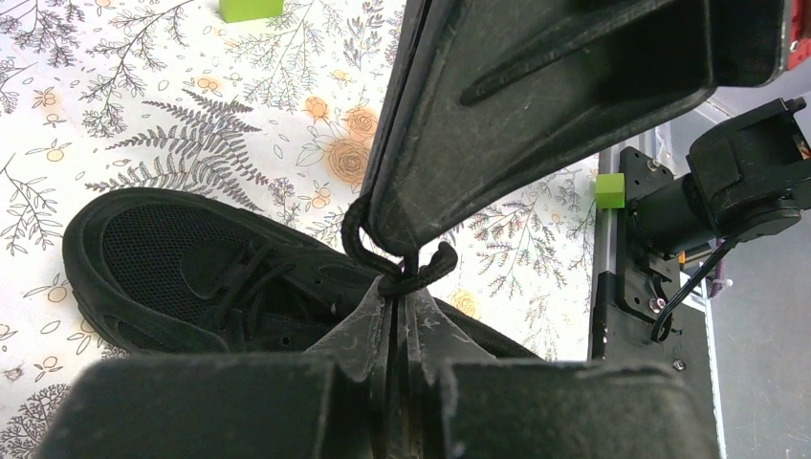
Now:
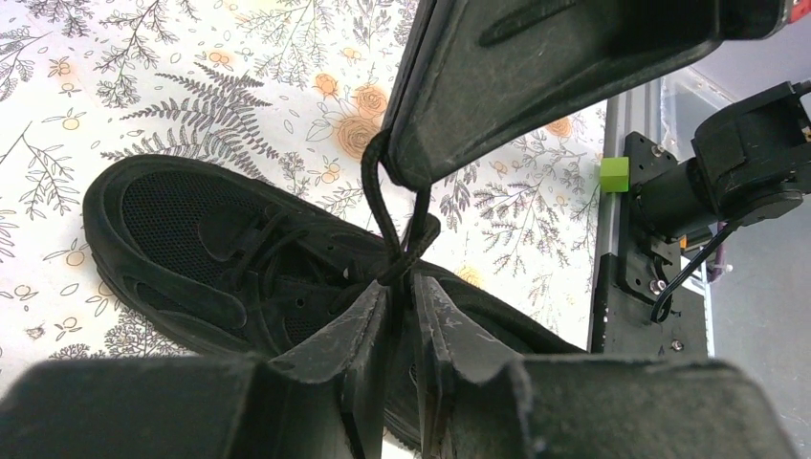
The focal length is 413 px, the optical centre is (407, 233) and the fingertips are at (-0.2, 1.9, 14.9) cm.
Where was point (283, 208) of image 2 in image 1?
[269, 241]
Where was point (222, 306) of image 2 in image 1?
[205, 345]
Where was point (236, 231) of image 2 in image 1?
[220, 267]
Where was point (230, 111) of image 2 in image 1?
[219, 137]
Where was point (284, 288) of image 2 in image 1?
[269, 326]
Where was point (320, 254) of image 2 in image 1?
[307, 289]
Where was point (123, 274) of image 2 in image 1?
[104, 313]
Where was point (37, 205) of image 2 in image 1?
[19, 239]
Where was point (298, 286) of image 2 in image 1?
[284, 324]
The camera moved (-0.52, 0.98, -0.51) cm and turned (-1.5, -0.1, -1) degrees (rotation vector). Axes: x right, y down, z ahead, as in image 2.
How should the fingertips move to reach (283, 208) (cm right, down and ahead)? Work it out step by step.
Same point in image 1: (269, 241)
Lens distortion: small
Corrected for the turn = (269, 241) rotated by (1.5, 0.1, 1) degrees = (270, 228)
Shift in y = 228 - 208 = 20 px
Pixels from centre = 228 - 233 = -5 px
Depth = (focal length * move down - pixels from centre * move ahead) / shift = (413 * 0.98 - (-5) * (-0.51)) / 20 = (404.74 - 2.55) / 20 = 402.19 / 20 = 20.1 cm
Right of the camera = (x - centre x) * depth / focal length = (283 - 407) * 20.1 / 413 = -6.0 cm
Down from the camera = (y - centre y) * depth / focal length = (208 - 233) * 20.1 / 413 = -1.2 cm
From the fingertips = (right, down, depth) - fingertips = (-6.0, -1.2, 20.1) - (-0.2, 1.9, 14.9) = (-5.8, -3.1, 5.2) cm
Between the fingers? no
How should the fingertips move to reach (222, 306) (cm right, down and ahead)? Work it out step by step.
Same point in image 1: (205, 345)
Lens distortion: small
Corrected for the turn = (205, 345) rotated by (1.5, 0.1, 1) degrees = (205, 330)
Shift in y = 330 - 306 = 24 px
Pixels from centre = 330 - 233 = 97 px
Depth = (focal length * move down - pixels from centre * move ahead) / shift = (413 * 0.98 - 97 * (-0.51)) / 24 = (404.74 - (-49.47)) / 24 = 454.21 / 24 = 18.9 cm
Right of the camera = (x - centre x) * depth / focal length = (222 - 407) * 18.9 / 413 = -8.5 cm
Down from the camera = (y - centre y) * depth / focal length = (306 - 233) * 18.9 / 413 = 3.3 cm
From the fingertips = (right, down, depth) - fingertips = (-8.5, 3.3, 18.9) - (-0.2, 1.9, 14.9) = (-8.3, 1.4, 4.0) cm
Between the fingers? no
